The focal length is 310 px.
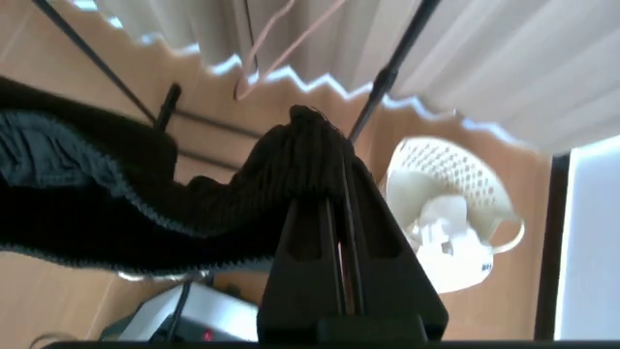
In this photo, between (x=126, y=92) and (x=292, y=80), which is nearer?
(x=126, y=92)

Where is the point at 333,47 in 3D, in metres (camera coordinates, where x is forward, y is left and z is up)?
(1.198, -0.096, 0.483)

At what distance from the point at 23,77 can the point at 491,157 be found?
2.09 meters

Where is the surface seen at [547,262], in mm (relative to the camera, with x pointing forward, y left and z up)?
(1308, -1001, -364)

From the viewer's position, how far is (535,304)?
129.0 centimetres

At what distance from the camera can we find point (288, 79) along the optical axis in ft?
4.71

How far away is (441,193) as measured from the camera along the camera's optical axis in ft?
4.22

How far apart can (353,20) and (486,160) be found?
89.0 cm

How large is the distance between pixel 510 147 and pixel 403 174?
0.57 metres

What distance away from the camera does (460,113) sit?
4.467ft

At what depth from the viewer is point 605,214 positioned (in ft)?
3.70

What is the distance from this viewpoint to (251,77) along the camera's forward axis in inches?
55.93

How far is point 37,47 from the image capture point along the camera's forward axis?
1393mm

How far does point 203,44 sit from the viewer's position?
4.203 feet

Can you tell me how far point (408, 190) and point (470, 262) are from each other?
424 millimetres

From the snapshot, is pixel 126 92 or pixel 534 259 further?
pixel 534 259

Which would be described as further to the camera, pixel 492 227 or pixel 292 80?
pixel 292 80

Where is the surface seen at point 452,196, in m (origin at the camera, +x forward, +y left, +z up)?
(1.198, -0.549, -0.081)

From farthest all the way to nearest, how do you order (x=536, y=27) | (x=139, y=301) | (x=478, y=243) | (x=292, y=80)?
(x=292, y=80)
(x=139, y=301)
(x=478, y=243)
(x=536, y=27)

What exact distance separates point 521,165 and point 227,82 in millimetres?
1385

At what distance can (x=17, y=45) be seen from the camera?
4.555ft

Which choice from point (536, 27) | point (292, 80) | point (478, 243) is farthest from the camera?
point (292, 80)

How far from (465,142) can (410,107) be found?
0.30 meters
